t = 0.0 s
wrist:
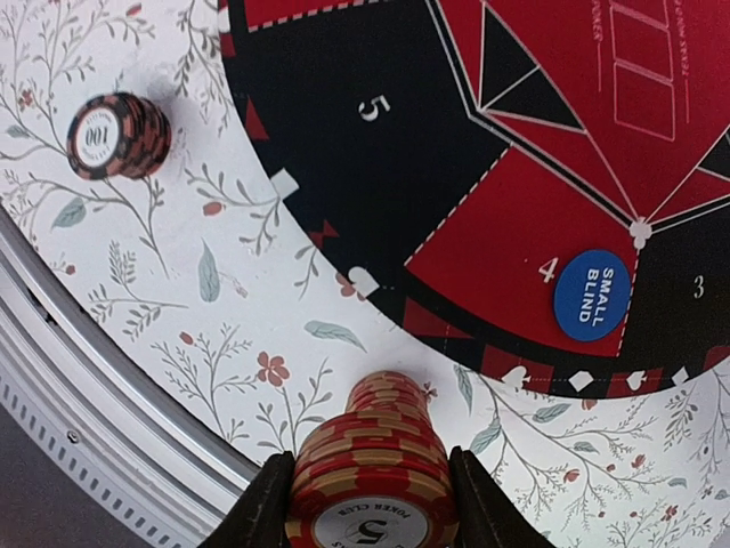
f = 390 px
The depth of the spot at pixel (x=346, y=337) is 7 inches.
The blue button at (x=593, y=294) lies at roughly 7 inches from the camera.
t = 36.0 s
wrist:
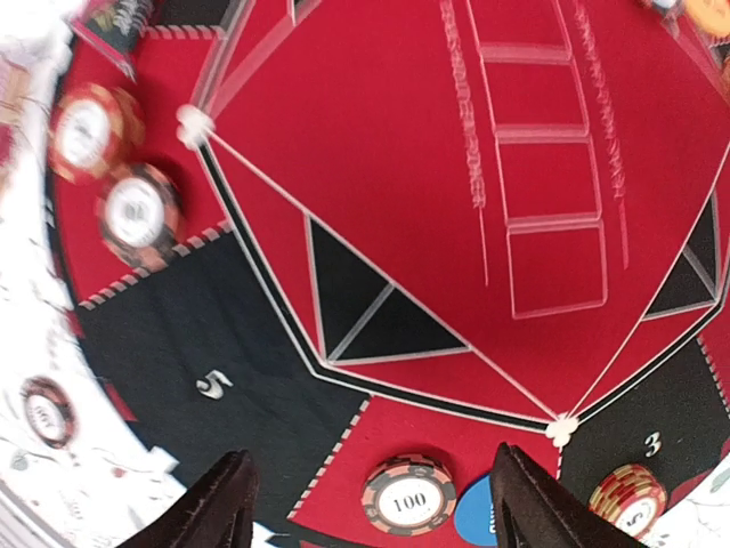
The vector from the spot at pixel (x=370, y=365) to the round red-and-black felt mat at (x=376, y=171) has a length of 3 inches.
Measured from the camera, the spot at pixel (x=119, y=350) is 6 inches away.
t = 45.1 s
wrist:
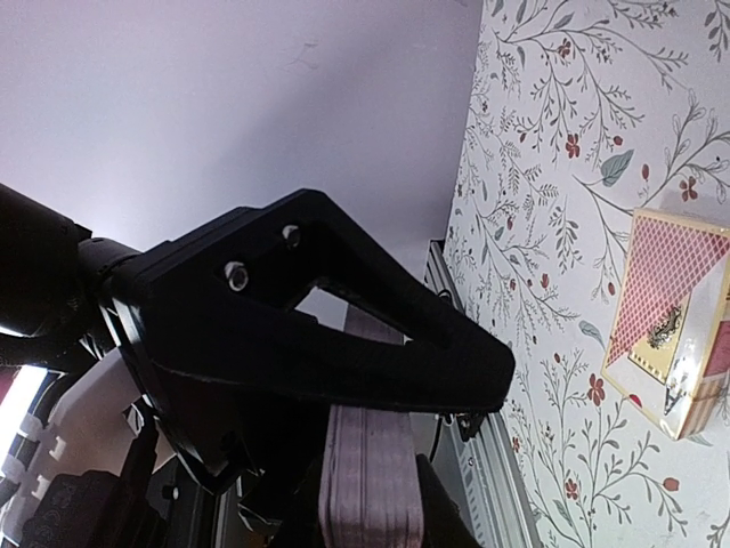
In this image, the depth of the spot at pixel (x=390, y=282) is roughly 4 inches.
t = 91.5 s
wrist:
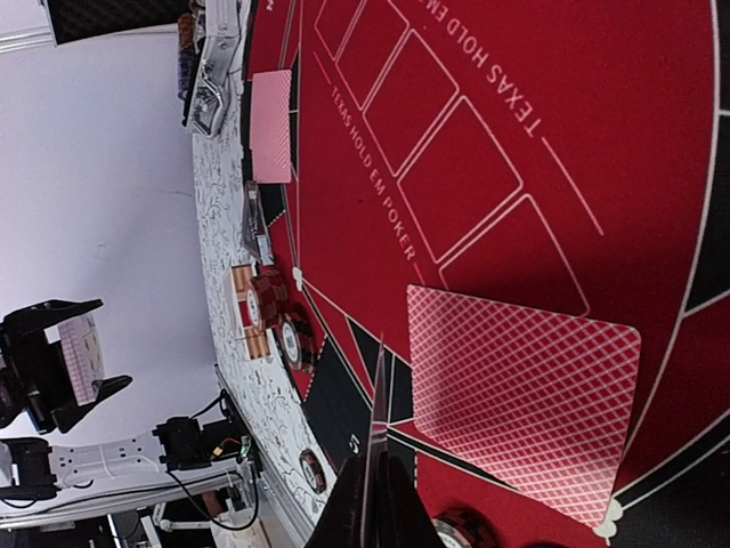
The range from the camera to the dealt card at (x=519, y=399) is 4 inches.
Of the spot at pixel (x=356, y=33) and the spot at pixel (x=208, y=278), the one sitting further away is the spot at pixel (x=208, y=278).
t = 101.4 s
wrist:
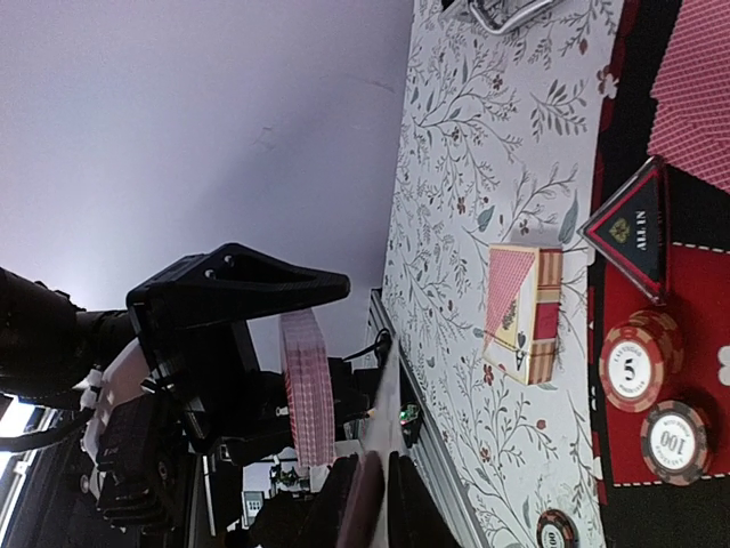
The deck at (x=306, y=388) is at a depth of 6 inches.
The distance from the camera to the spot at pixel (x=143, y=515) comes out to 4 inches.
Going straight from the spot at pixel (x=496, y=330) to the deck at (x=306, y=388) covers 7 inches.
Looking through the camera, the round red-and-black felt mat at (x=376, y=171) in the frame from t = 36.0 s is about 6 inches away.
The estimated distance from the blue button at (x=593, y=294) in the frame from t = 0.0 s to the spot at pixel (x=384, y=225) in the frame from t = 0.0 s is 4 inches.
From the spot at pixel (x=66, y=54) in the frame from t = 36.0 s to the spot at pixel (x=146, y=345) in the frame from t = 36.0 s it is 6 inches.
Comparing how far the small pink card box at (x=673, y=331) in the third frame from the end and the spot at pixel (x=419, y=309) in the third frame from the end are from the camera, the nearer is the spot at pixel (x=419, y=309) in the third frame from the end.
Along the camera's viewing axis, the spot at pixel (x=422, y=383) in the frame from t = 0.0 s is 8 inches out.
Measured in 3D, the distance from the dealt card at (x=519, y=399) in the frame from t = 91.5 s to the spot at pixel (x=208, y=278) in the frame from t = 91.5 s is 25 inches.
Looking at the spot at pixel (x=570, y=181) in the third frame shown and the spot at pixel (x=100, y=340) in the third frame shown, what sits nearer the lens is the spot at pixel (x=100, y=340) in the third frame shown.
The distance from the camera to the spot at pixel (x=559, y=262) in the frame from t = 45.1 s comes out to 10 inches.
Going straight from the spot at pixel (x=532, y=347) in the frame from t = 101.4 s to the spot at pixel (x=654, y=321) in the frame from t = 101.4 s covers 4 inches.
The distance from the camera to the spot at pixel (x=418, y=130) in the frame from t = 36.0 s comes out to 6 inches.
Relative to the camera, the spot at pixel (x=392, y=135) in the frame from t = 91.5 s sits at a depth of 6 inches.
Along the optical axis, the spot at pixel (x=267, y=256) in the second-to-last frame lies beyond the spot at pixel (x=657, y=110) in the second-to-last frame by 9 inches.
